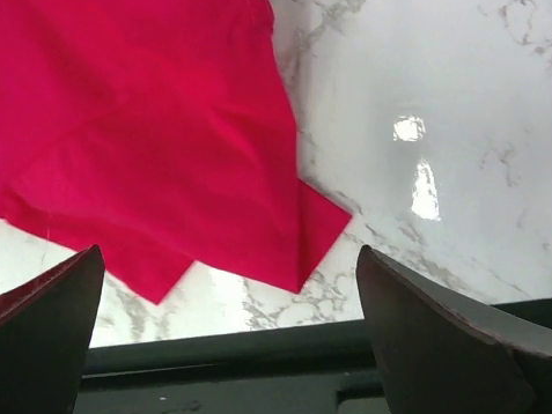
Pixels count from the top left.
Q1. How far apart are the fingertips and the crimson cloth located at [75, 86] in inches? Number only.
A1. 6.4

